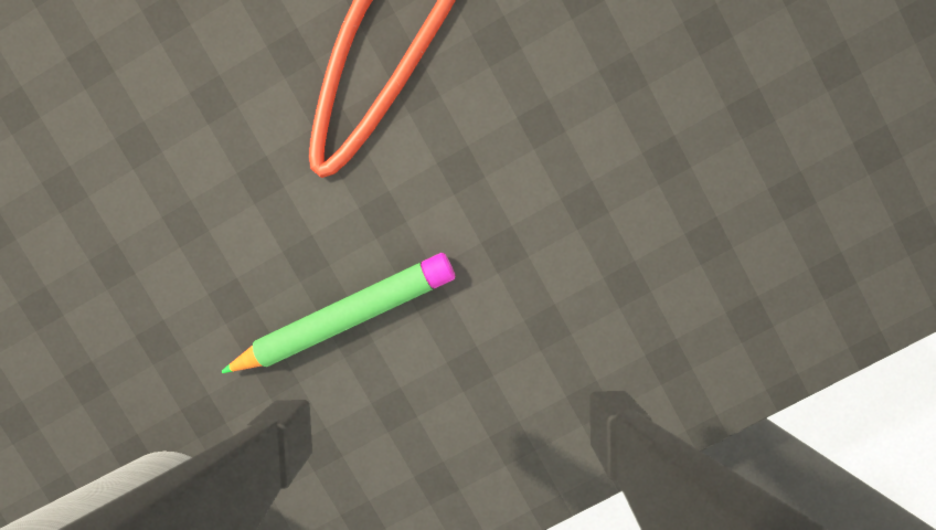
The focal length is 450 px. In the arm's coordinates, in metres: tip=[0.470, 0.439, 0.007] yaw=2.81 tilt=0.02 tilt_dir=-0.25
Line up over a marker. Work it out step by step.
Marker: at (346, 314)
Going straight down, the gripper lands at: (462, 339)
Gap right in the image ≈ -0.050 m
Gap up in the image ≈ 0.016 m
Image right, in the arm's axes = (cos(yaw), sin(yaw)) = (cos(2.81), sin(2.81)) = (-0.946, 0.326)
Image up, in the arm's axes = (-sin(yaw), cos(yaw)) = (-0.326, -0.946)
Move = gap right · image right + gap up · image up = -0.050 · (-0.946, 0.326) + 0.016 · (-0.326, -0.946) = (0.042, -0.031) m
New position = tip + move = (0.470, 0.439) + (0.042, -0.031) = (0.512, 0.408) m
Length of the move = √(0.042² + (-0.031)²) = 0.052 m
Lined up already (within 0.02 m)? 0.052 ≥ 0.02, so no
